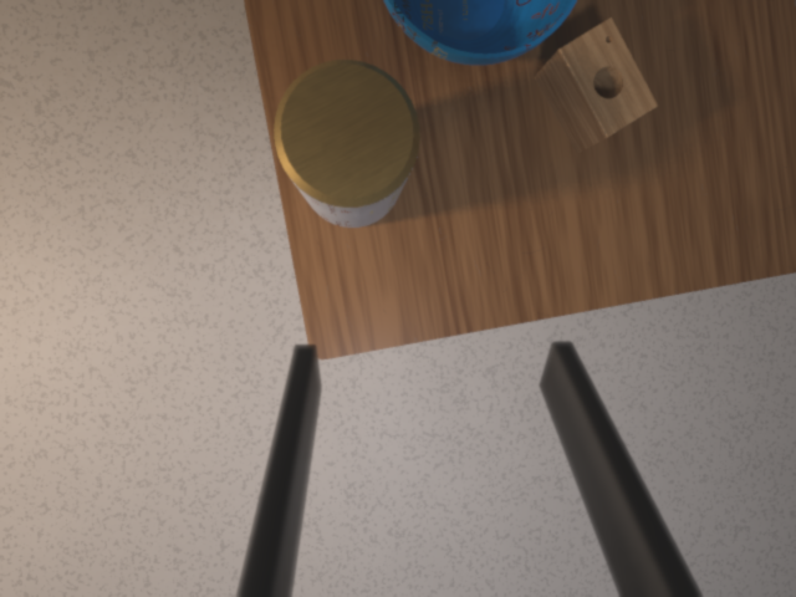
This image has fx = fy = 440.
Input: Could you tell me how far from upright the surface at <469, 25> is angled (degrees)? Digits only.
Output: 90
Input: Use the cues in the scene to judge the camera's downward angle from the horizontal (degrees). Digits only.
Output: 84
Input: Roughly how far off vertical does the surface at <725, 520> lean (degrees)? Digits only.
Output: 90
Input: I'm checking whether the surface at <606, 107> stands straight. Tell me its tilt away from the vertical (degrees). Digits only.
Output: 90
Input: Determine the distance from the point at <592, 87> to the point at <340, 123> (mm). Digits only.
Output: 187
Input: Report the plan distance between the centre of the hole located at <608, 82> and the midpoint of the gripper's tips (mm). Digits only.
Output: 212
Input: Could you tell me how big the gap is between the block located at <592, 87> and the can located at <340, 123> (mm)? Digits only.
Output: 123
